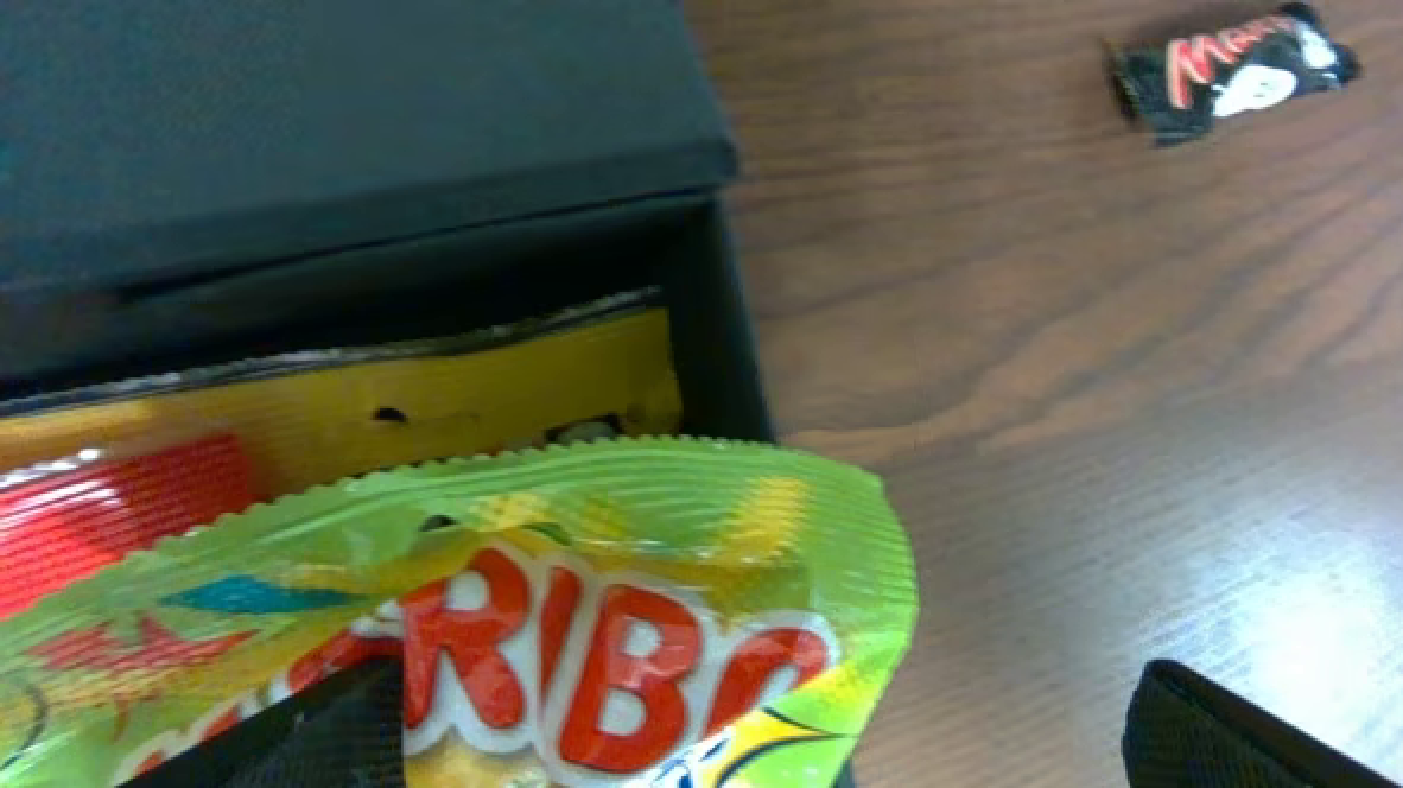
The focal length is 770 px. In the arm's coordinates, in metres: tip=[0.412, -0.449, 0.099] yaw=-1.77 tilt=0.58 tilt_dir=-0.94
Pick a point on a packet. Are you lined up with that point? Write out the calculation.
Packet: pixel (635, 596)
Spot straight below the gripper: (735, 680)
Offset right in the image ≈ -0.013 m
Offset up in the image ≈ 0.012 m
Image right, in the arm's axes = (cos(yaw), sin(yaw)) = (cos(-1.77), sin(-1.77)) = (-0.198, -0.980)
Image up, in the arm's axes = (-sin(yaw), cos(yaw)) = (0.980, -0.198)
Move = offset right × image right + offset up × image up = -0.013 × (-0.198, -0.980) + 0.012 × (0.980, -0.198) = (0.014, 0.010) m
Goal = tip + move = (0.412, -0.449) + (0.014, 0.010) = (0.426, -0.439) m
Distance to move = √(0.014² + 0.010²) = 0.017 m
Lined up (within 0.02 m)? 0.017 < 0.02, so yes
